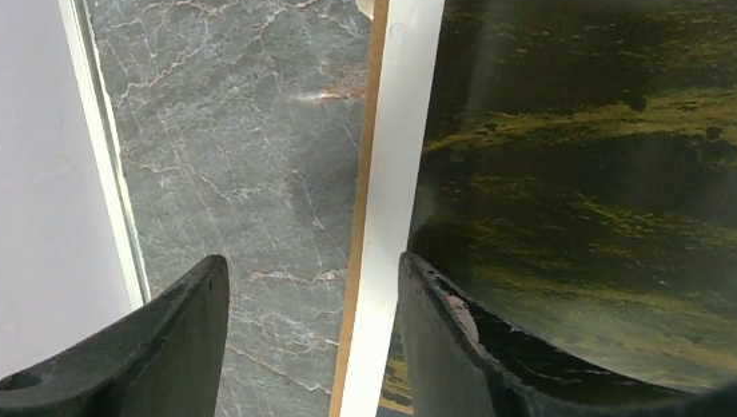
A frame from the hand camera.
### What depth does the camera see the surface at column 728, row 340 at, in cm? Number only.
12.0

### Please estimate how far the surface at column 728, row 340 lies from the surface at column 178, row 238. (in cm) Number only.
16.5

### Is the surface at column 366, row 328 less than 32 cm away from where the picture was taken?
Yes.

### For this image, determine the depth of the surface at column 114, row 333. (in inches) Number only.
3.6

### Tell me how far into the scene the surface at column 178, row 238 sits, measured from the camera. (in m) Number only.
0.206

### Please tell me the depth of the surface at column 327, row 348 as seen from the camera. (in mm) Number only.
187

